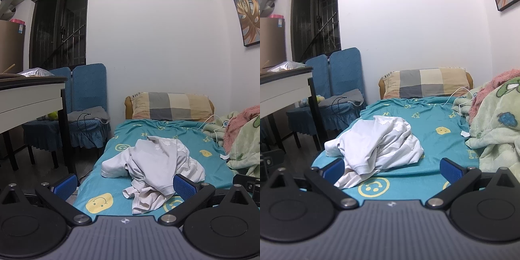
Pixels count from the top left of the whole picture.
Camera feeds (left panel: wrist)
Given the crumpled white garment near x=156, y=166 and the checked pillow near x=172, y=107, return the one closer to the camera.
crumpled white garment
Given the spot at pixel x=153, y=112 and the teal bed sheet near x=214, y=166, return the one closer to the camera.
teal bed sheet near x=214, y=166
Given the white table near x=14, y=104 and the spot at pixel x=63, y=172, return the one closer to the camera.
white table near x=14, y=104
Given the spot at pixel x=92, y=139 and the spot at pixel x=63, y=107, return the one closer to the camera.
spot at pixel x=63, y=107
